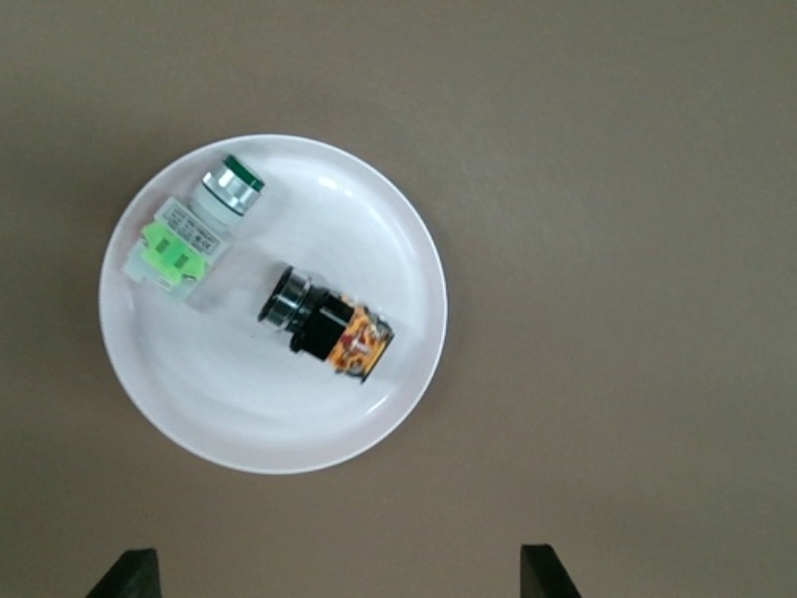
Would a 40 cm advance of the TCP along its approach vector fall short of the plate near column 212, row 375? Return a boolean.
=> False
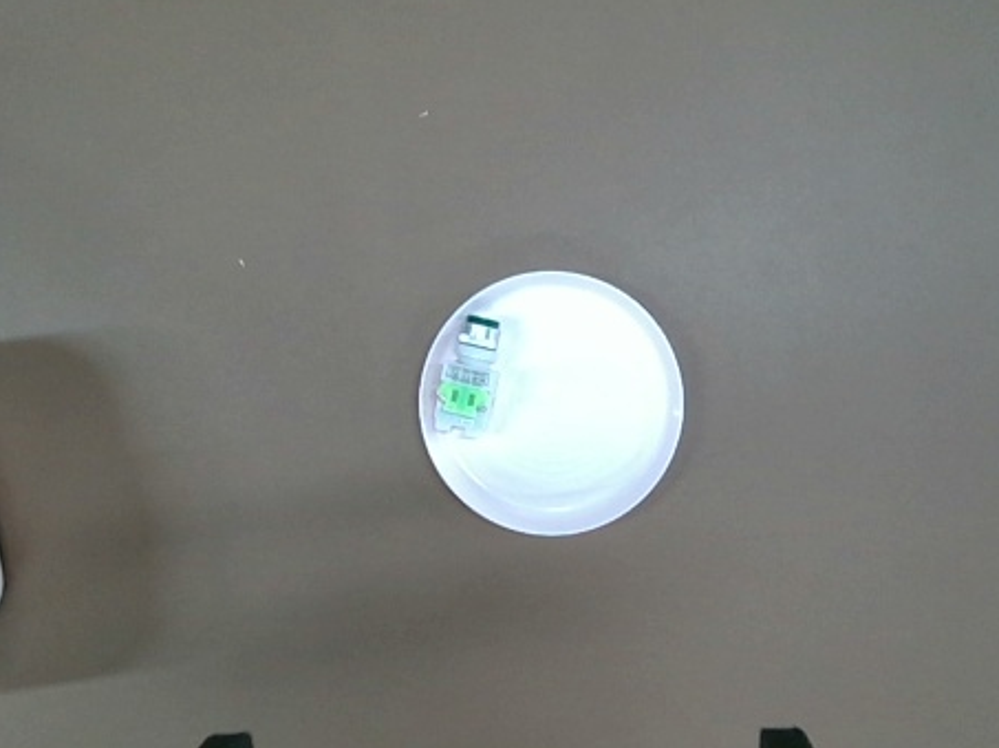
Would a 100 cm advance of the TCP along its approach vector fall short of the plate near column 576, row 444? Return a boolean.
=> False
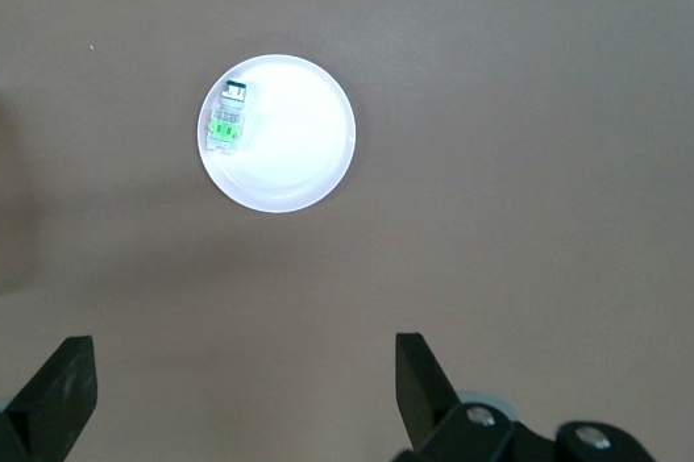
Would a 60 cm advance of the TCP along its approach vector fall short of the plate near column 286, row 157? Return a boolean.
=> False
